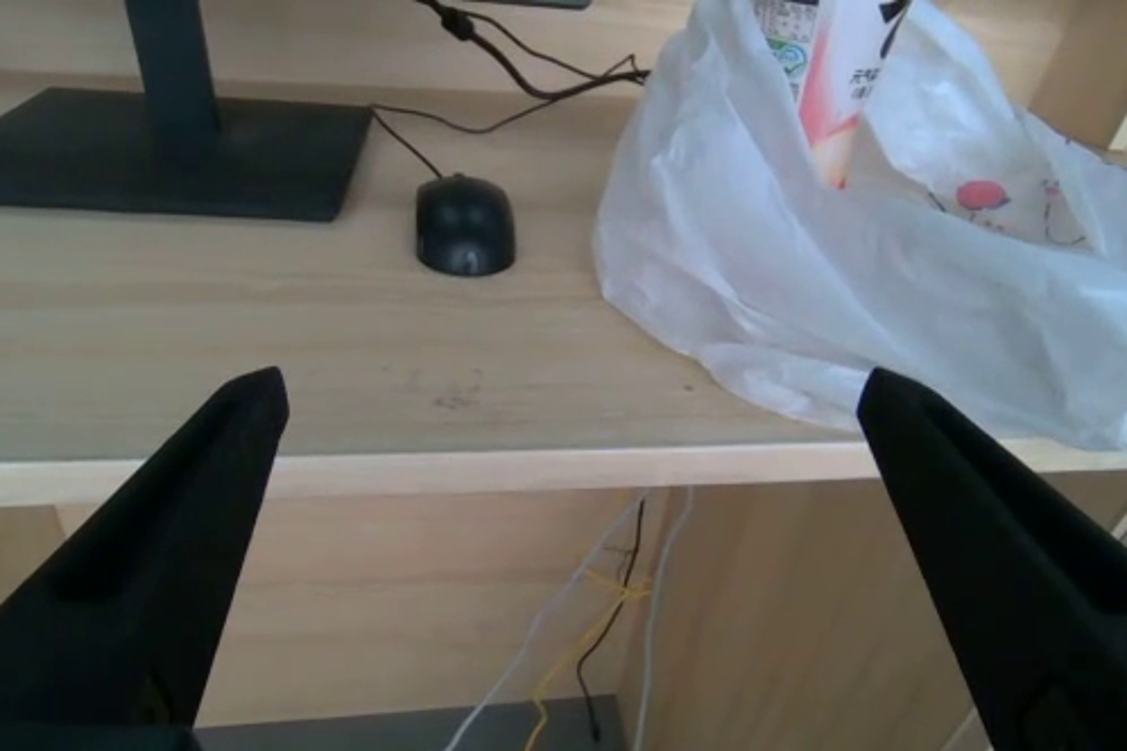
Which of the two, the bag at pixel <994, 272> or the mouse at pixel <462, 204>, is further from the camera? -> The mouse.
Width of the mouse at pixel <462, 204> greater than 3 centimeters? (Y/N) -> Y.
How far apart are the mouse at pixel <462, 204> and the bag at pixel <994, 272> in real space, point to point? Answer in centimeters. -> Approx. 23.8 centimeters.
